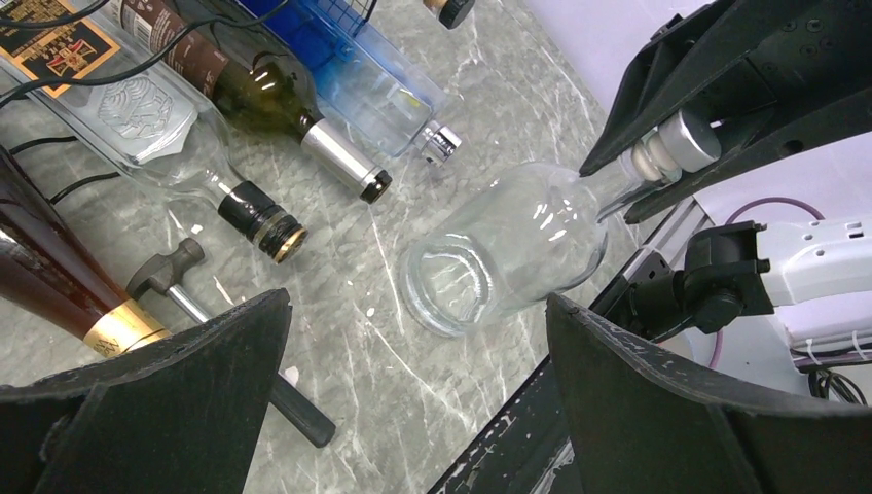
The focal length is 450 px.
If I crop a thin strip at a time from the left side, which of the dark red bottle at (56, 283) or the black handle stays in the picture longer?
The black handle.
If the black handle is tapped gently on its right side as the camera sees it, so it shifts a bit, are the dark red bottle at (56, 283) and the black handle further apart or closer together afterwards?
Closer together.
